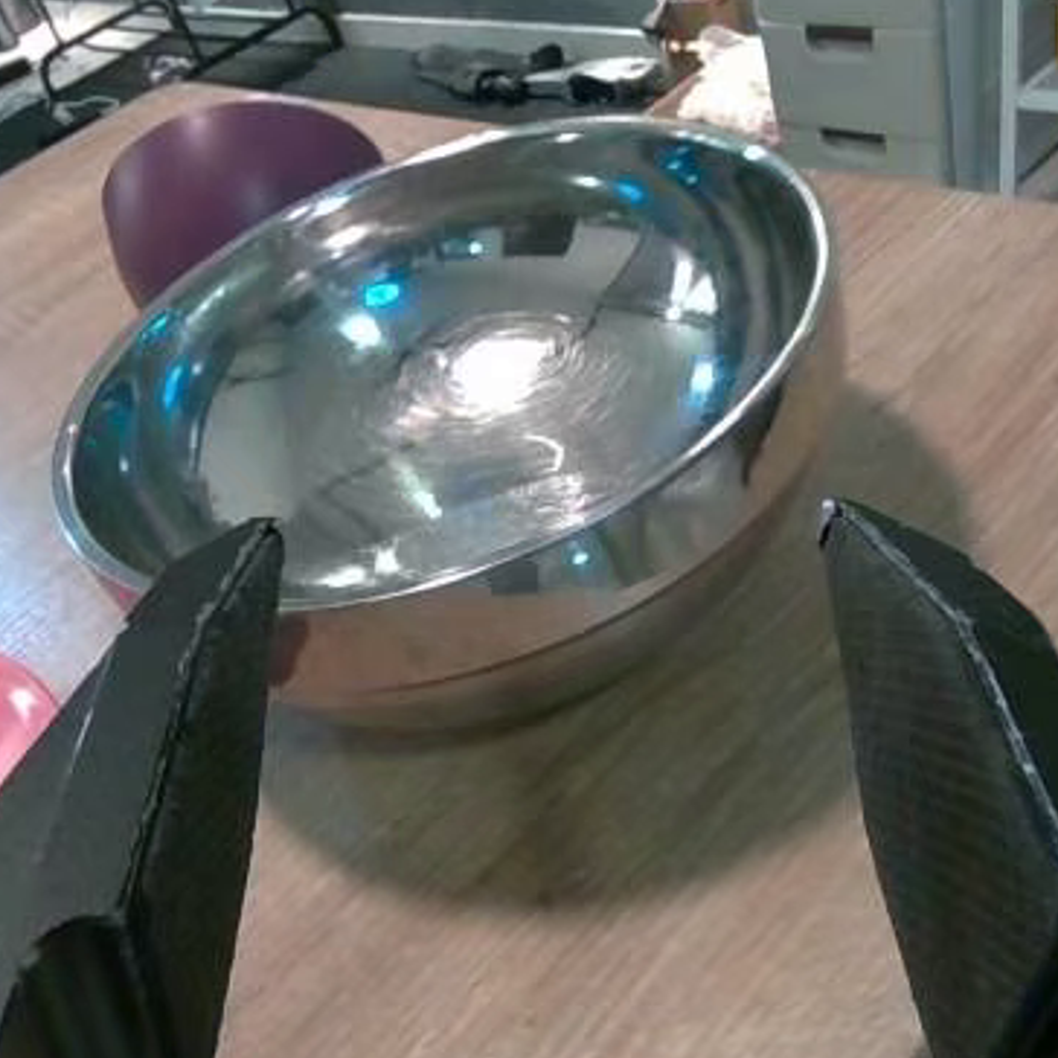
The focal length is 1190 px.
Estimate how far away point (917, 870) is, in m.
0.086
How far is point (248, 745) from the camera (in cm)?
9.1
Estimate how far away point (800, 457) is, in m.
0.213
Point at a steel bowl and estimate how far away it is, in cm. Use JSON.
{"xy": [518, 370], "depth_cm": 27.5}
